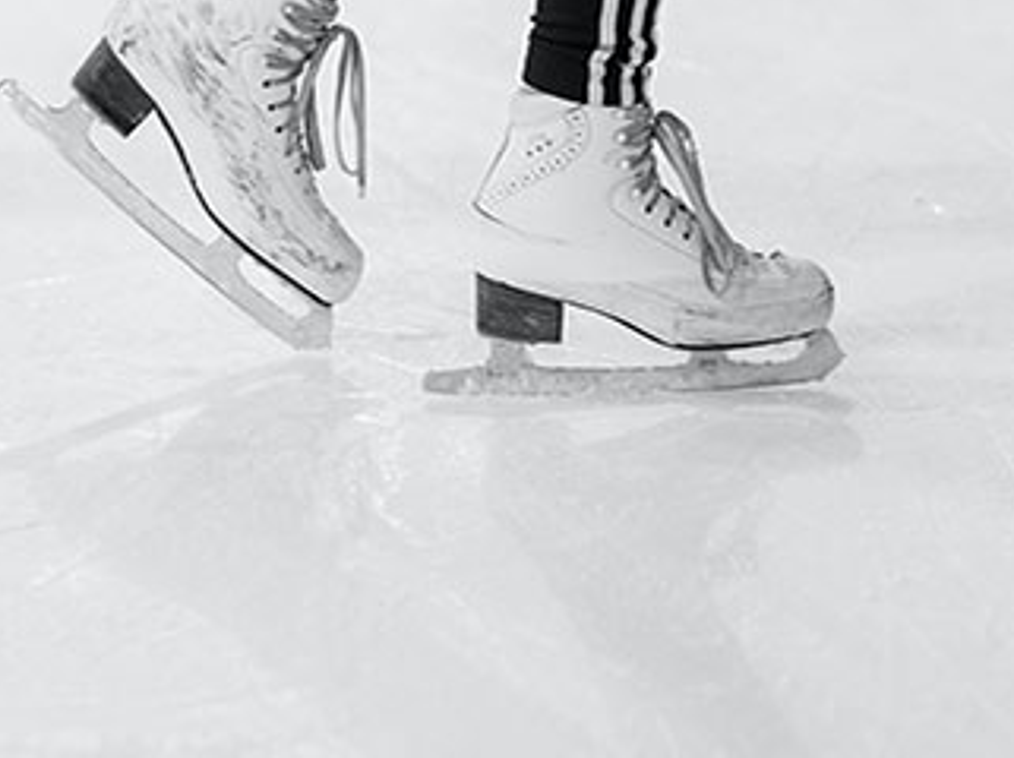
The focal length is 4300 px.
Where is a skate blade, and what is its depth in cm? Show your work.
Pixel: (633, 380)
Opposite edges: (424, 380), (841, 361)
Size in the image = sqrt((841 - 424)^2 + (380 - 361)^2) = 417 px
True size: about 26.2 cm
Depth = focal length * true size / size in the image = 4300 * 26.2 / 417 = 270.2 cm
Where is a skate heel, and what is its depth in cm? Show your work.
Pixel: (112, 90)
Opposite edges: (90, 55), (137, 124)
Size in the image = sqrt((137 - 90)^2 + (124 - 55)^2) = 83 px
True size: about 5.3 cm
Depth = focal length * true size / size in the image = 4300 * 5.3 / 83 = 274.6 cm
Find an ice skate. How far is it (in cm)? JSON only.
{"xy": [229, 121], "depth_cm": 269.7}
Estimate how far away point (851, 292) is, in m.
2.937
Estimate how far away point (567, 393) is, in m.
2.681
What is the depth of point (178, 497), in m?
2.496
